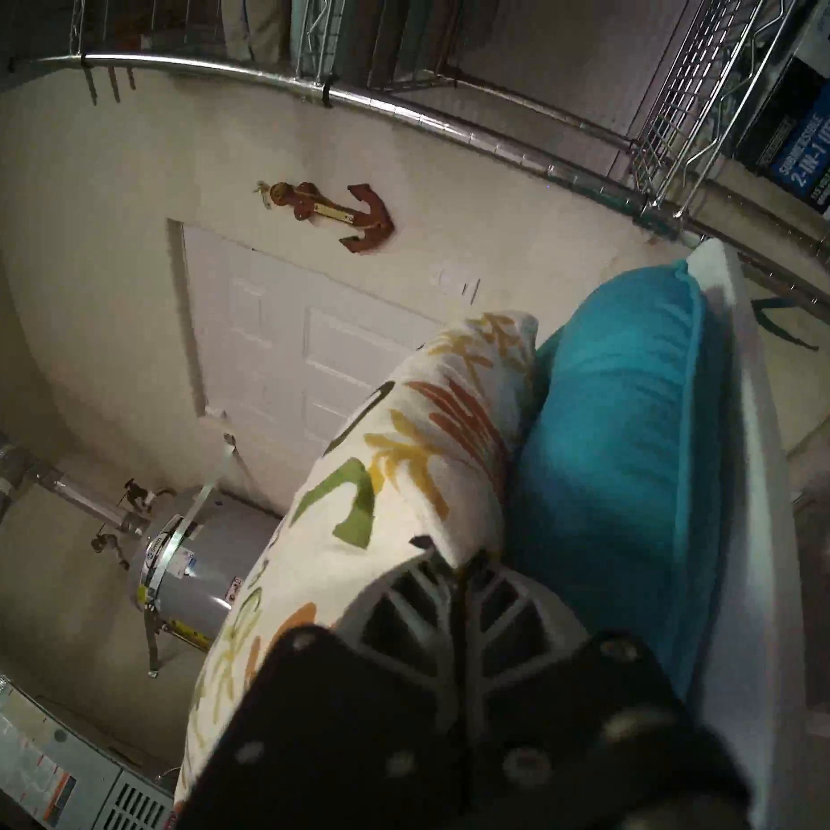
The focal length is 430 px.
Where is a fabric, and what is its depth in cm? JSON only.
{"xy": [613, 513], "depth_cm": 15.8}
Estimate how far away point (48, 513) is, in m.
1.995
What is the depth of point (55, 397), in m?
1.968
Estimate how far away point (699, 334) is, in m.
0.206
